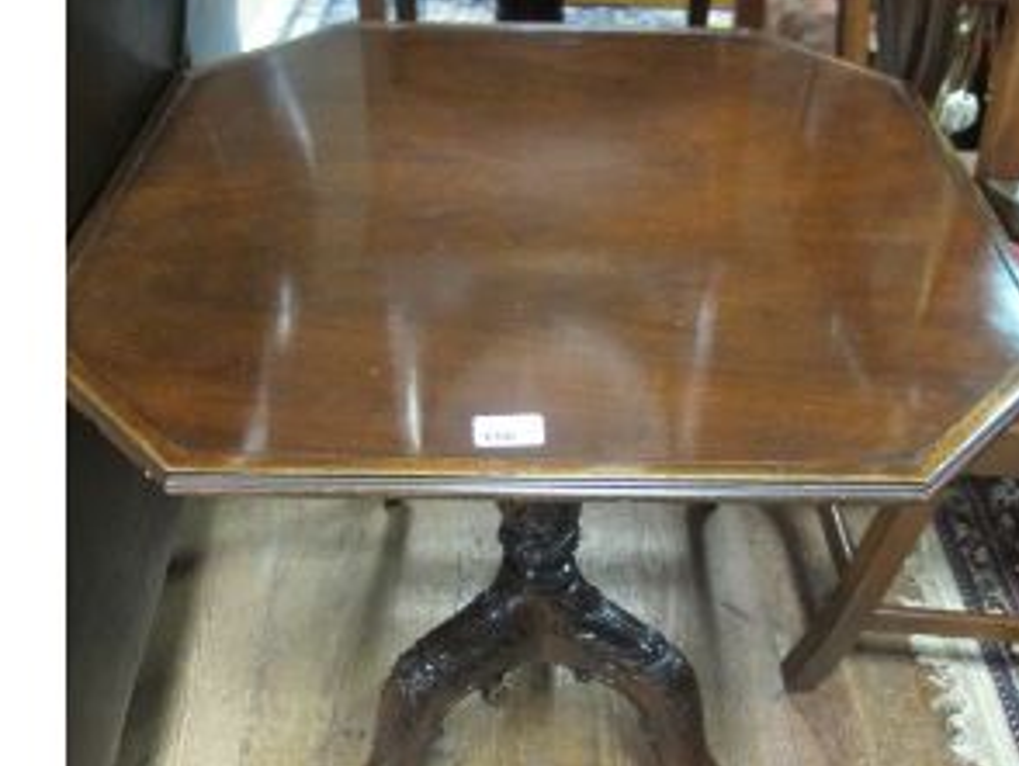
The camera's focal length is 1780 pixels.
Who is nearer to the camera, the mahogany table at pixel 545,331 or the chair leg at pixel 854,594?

The mahogany table.

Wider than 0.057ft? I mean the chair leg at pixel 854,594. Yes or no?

Yes.

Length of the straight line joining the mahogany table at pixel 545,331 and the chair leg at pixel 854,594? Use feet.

2.1ft.

